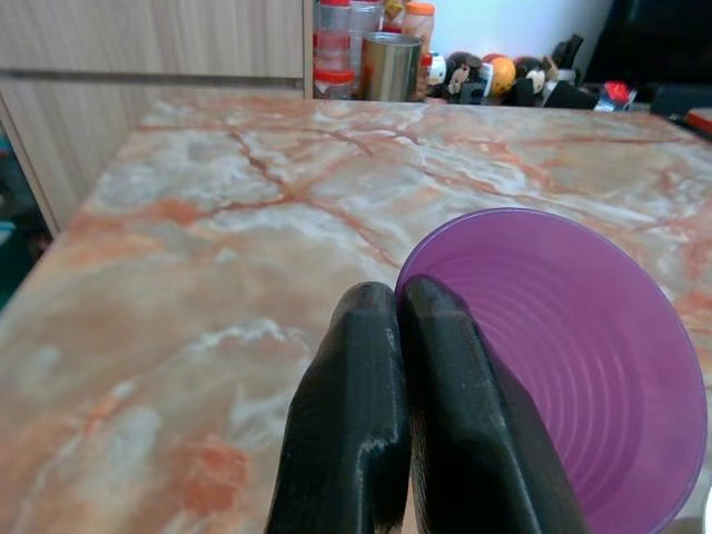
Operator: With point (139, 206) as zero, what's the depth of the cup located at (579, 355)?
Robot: -301mm.
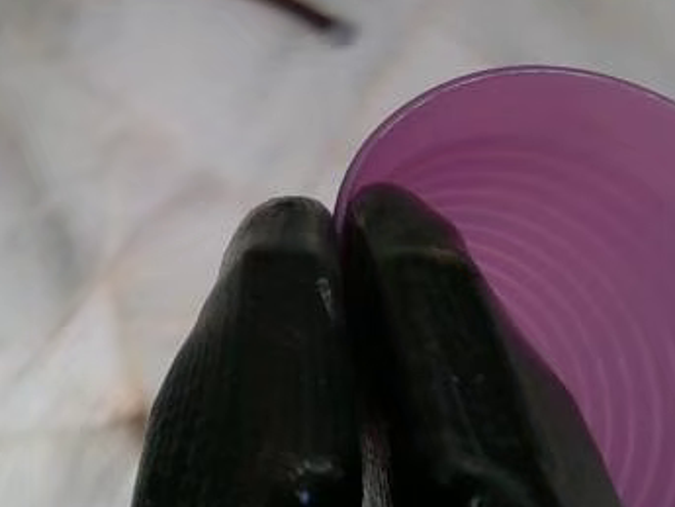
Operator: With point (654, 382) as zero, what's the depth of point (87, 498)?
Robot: 579mm.
